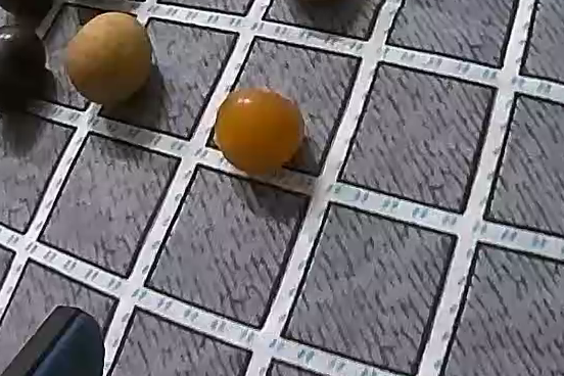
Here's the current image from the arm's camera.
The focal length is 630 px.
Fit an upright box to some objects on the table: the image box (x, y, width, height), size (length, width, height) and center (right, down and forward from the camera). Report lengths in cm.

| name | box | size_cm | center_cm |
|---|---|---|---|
| yellow cherry tomato | [215, 88, 88, 88] | [2.2, 1.8, 1.8] | [-0.5, -1.3, 16.3] |
| brown round fruit | [64, 12, 88, 95] | [2.3, 2.2, 2.2] | [-5.0, -3.5, 18.0] |

